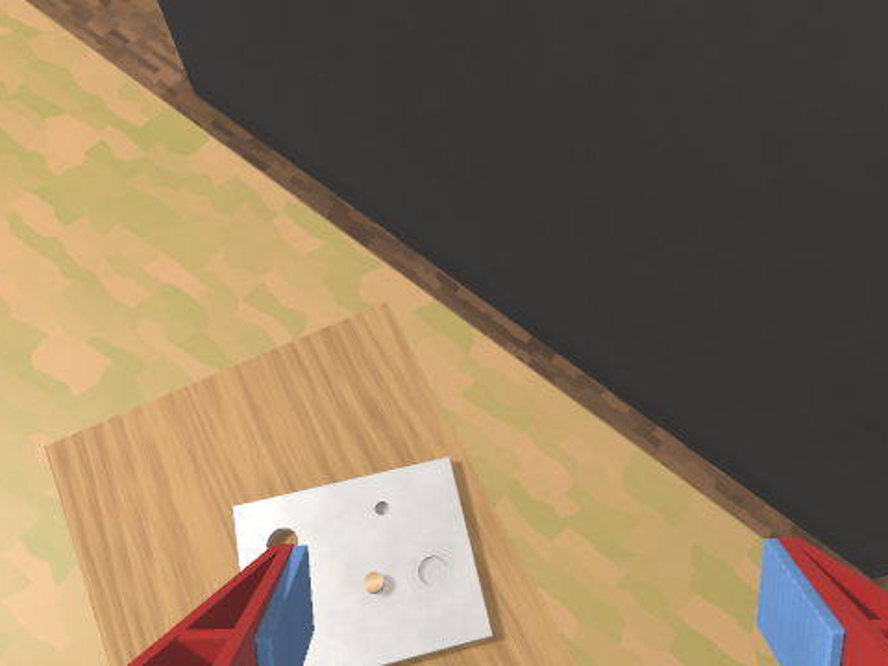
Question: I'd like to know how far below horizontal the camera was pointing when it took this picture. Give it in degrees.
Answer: 65 deg

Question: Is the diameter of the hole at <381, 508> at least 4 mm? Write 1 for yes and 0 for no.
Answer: 1

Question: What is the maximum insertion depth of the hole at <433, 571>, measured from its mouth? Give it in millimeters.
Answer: 4 mm

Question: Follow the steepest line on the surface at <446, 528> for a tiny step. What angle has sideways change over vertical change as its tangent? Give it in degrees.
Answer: 90 deg

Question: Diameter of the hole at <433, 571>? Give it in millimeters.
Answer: 18 mm

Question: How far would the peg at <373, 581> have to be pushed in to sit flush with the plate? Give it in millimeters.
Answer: 9 mm

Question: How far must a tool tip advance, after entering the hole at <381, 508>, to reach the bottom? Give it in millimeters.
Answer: 7 mm

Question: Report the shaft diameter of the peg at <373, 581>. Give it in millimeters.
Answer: 12 mm

